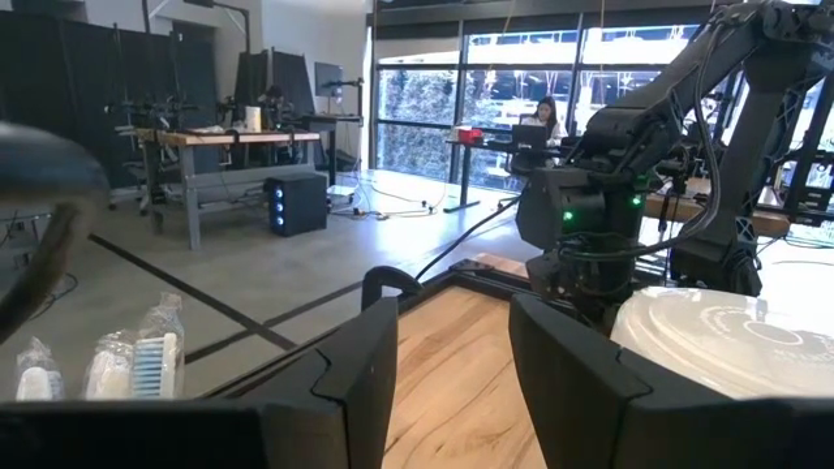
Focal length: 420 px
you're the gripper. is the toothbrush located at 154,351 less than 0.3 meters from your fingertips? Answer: yes
